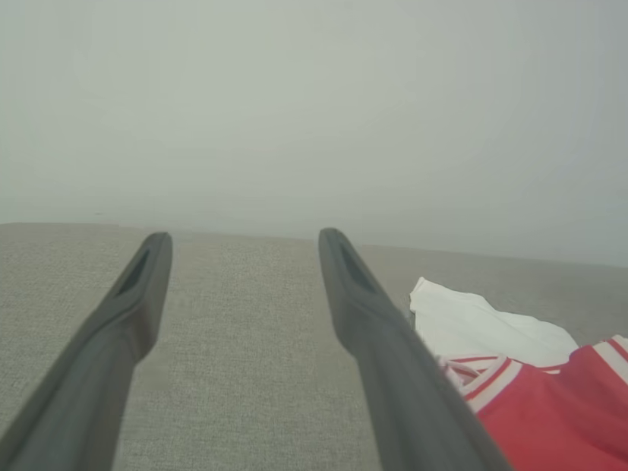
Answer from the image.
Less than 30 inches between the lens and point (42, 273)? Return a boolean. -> True
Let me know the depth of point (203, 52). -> 19.7 inches
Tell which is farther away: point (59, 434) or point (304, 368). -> Point (304, 368)
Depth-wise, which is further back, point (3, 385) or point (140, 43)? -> Point (140, 43)
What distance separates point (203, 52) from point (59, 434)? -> 21.6 inches
